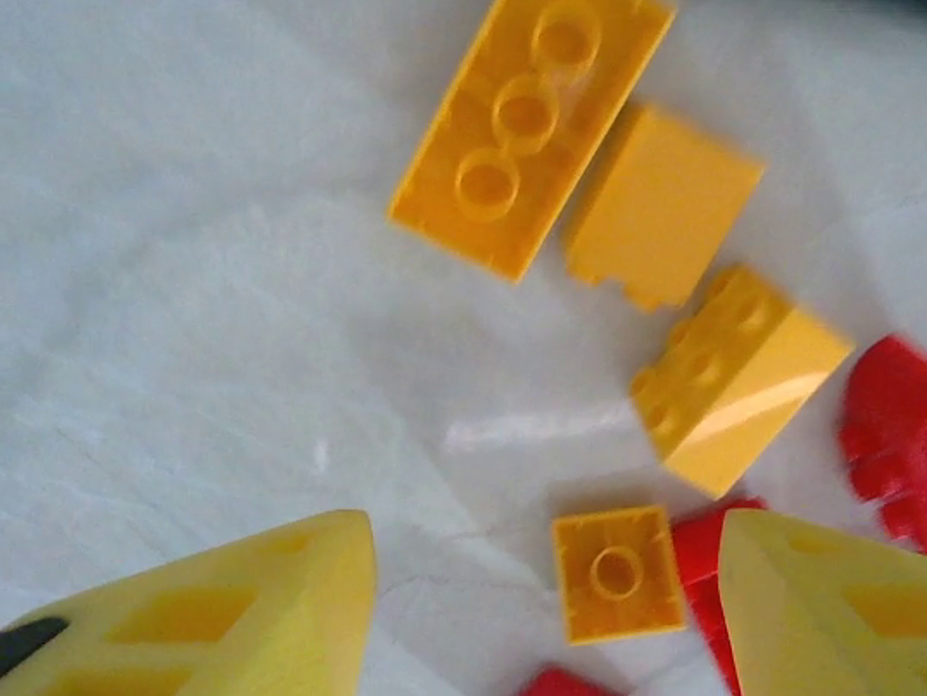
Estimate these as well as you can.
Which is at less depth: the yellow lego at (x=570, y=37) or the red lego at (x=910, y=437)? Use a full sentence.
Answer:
Looking at the yellow lego at (x=570, y=37) and the red lego at (x=910, y=437), what sits nearer the lens is the yellow lego.
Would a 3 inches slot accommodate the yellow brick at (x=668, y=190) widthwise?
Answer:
yep
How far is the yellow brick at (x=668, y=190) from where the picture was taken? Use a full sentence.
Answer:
The image puts the yellow brick at (x=668, y=190) at a depth of 5.9 inches.
